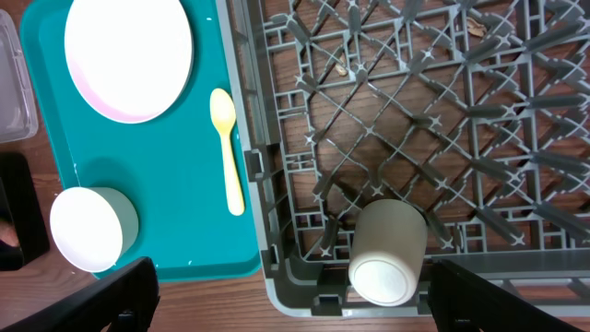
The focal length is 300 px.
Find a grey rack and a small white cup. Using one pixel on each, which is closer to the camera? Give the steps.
Grey rack: pixel (494, 115), depth ≈ 26.8 cm
Small white cup: pixel (93, 217), depth ≈ 39.7 cm
Comparison: 26.8 < 39.7
Closer to the camera: grey rack
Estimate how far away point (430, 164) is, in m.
0.323
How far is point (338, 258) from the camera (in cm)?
35.9
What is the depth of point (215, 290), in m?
0.424
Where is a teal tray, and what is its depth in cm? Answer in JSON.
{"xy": [152, 160], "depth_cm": 41.1}
